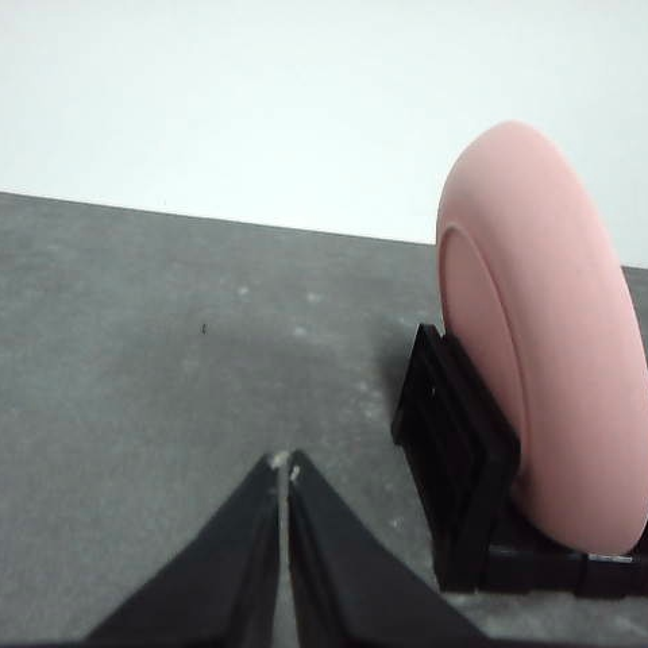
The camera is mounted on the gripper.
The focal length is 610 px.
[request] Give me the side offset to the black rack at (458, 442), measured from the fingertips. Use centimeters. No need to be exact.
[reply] right 8 centimeters
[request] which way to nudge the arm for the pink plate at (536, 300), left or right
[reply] right
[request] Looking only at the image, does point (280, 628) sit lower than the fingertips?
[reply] yes
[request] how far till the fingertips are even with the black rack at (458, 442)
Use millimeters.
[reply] around 146 millimeters
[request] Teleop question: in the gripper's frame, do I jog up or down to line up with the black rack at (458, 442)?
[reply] down
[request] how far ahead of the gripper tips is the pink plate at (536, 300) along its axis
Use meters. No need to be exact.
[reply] around 0.11 meters
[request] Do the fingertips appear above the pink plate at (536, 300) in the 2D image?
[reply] no
